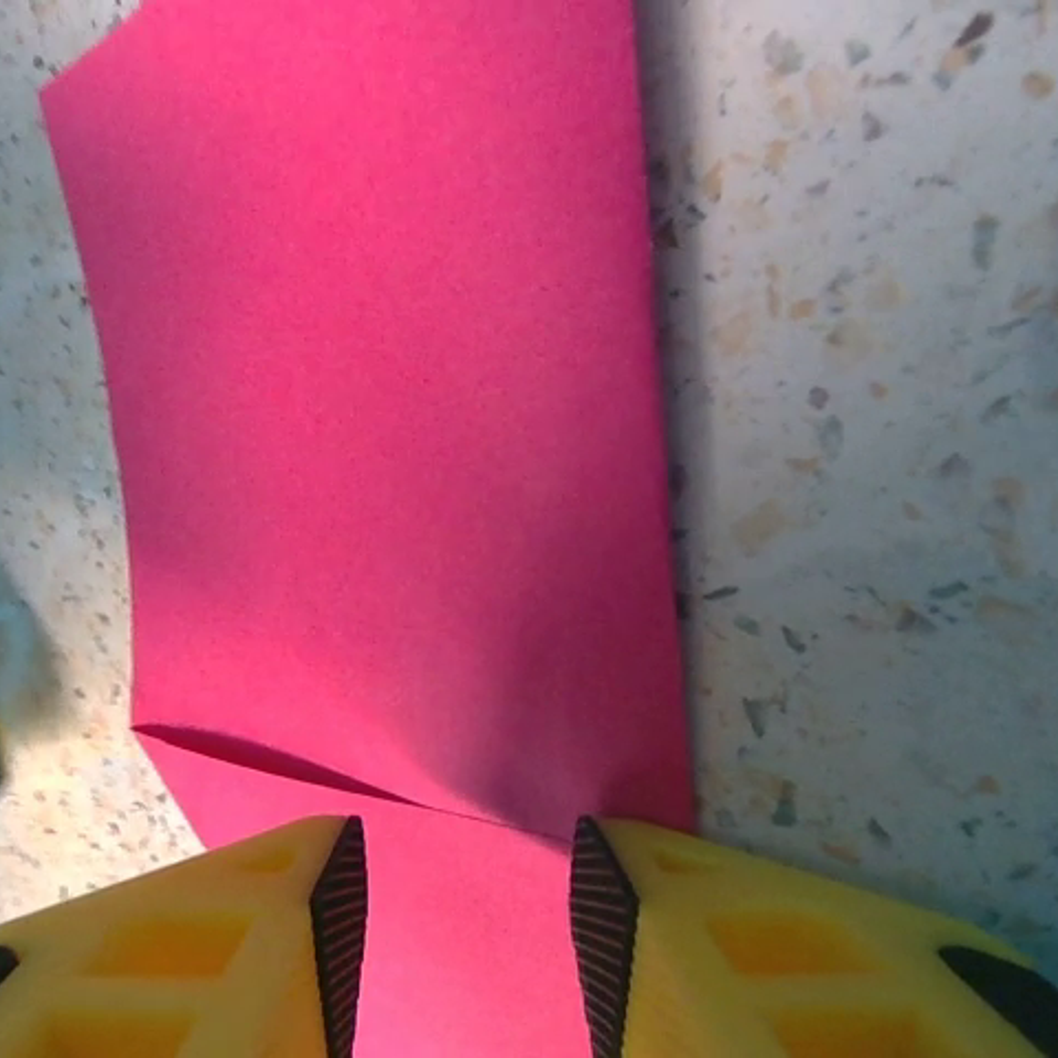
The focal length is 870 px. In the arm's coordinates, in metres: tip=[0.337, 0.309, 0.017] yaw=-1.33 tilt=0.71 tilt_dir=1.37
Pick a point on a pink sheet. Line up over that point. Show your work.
Pink sheet: at (360, 214)
Where the gripper would land: (509, 832)
Error right in the picture ≈ -0.018 m
Error up in the picture ≈ 0.069 m
Picture right, in the arm's axes = (cos(yaw), sin(yaw)) = (cos(-1.33), sin(-1.33)) = (0.238, -0.971)
Picture up, in the arm's axes = (-sin(yaw), cos(yaw)) = (0.971, 0.238)
Move = error right × picture right + error up × picture up = -0.018 × (0.238, -0.971) + 0.069 × (0.971, 0.238) = (0.063, 0.034) m
New position = tip + move = (0.337, 0.309) + (0.063, 0.034) = (0.400, 0.343) m
Distance to move = √(0.063² + 0.034²) = 0.072 m
Lined up to begin with (within 0.02 m)? 0.072 ≥ 0.02, so no
